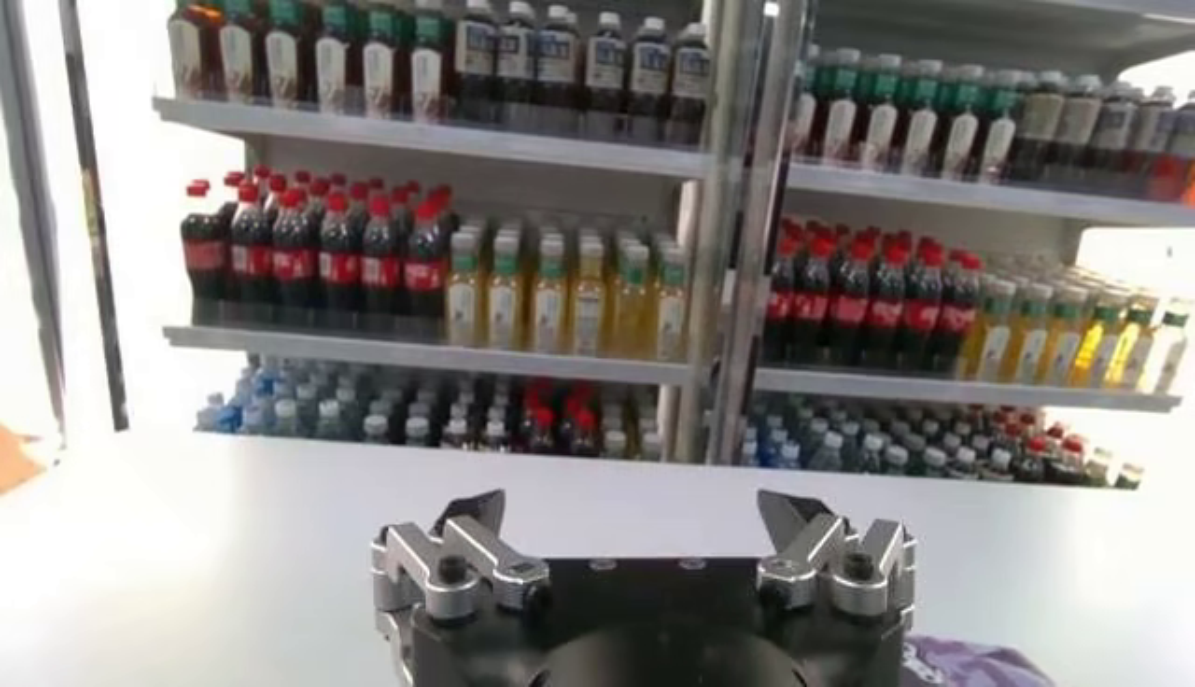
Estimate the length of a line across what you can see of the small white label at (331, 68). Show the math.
Real size ≈ 11.0 cm
Opposite edges: (331, 38), (331, 112)
Apparent size = 112 - 38 = 74 px
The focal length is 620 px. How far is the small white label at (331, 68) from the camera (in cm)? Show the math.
Distance from the camera = focal length · real size / apparent size = 620 · 11.0 / 74 = 92.2 cm
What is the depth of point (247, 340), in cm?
102.5
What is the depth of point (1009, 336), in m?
1.152
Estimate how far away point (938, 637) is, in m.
0.378
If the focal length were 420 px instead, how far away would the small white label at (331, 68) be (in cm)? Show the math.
Distance from the camera = focal length · real size / apparent size = 420 · 11.0 / 74 = 62.4 cm
